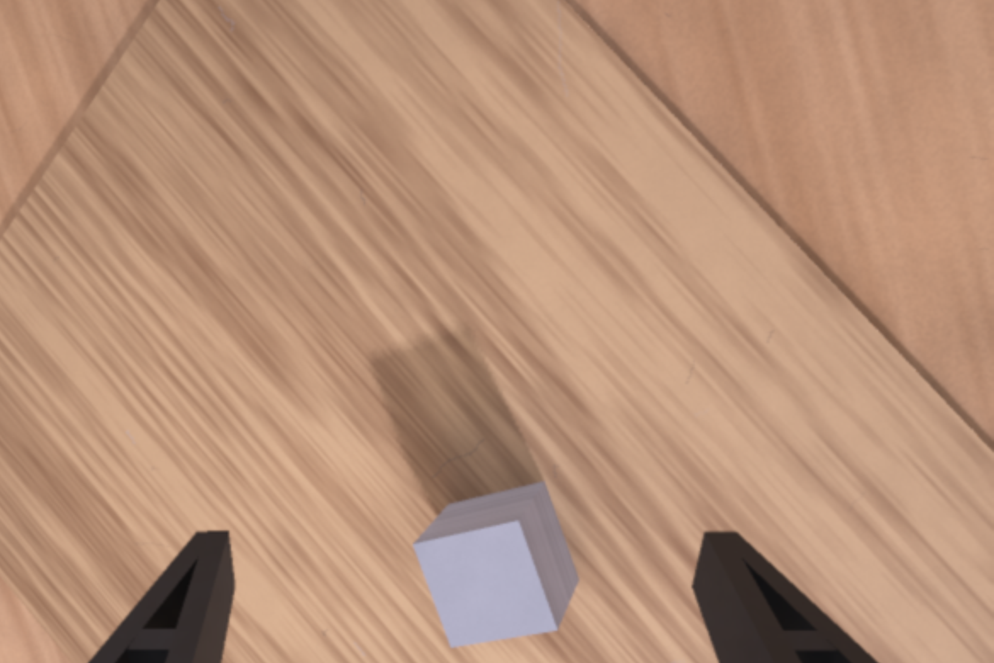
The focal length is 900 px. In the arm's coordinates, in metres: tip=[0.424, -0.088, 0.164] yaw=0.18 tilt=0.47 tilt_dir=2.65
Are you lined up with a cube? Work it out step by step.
Cube: at (498, 566)
Spot straight below the gripper: (569, 416)
Offset right in the image: about -0.008 m
Offset up in the image: about -0.026 m
Image right, in the arm's axes = (cos(yaw), sin(yaw)) = (cos(0.18), sin(0.18)) = (0.984, 0.179)
Image up, in the arm's axes = (-sin(yaw), cos(yaw)) = (-0.179, 0.984)
Move = offset right * image right + offset up * image up = -0.008 * (0.984, 0.179) + (-0.026) * (-0.179, 0.984) = (-0.003, -0.027) m
New position = tip + move = (0.424, -0.088) + (-0.003, -0.027) = (0.421, -0.115) m
Length of the move = sqrt((-0.003)^2 + (-0.027)^2) = 0.027 m
Lined up (within 0.02 m)? 0.027 >= 0.02, so no
